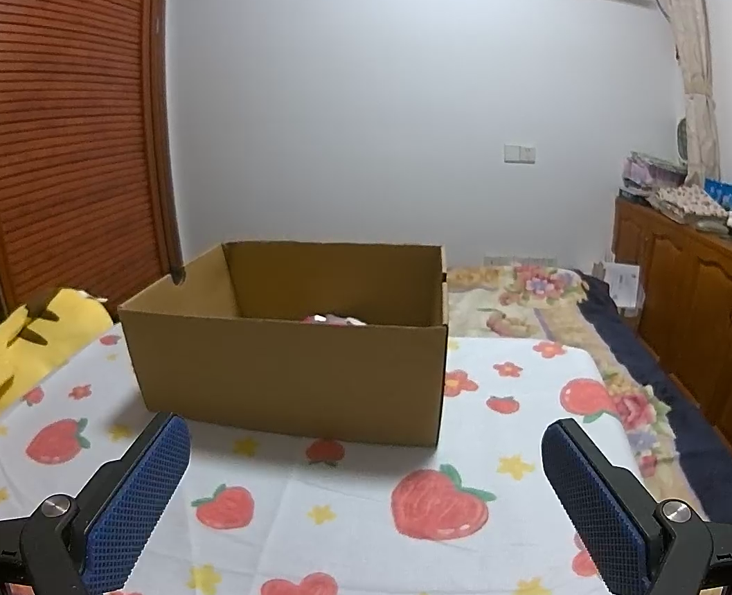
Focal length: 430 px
What's the camera depth reading for the spot at pixel (68, 89) (centimetres)? Tell me briefly.
Around 81.9 cm.

Looking at this photo, is the spot at pixel (87, 119) or the spot at pixel (510, 228) farther from where the picture was taken? Tell me briefly.
The spot at pixel (510, 228), I'd say.

Which lies at a shorter distance from the camera: the spot at pixel (643, 133) or the spot at pixel (640, 397)? Answer in a sentence.
It looks like the spot at pixel (640, 397) is nearer.

Who is nearer to the camera, the spot at pixel (43, 109) or the spot at pixel (73, 172)? Tell me briefly.
The spot at pixel (43, 109), by the look of it.

Can you measure the spot at pixel (43, 109) to the spot at pixel (510, 228) (centimetres)? Answer in a sentence.
My estimate is 214.7 cm.

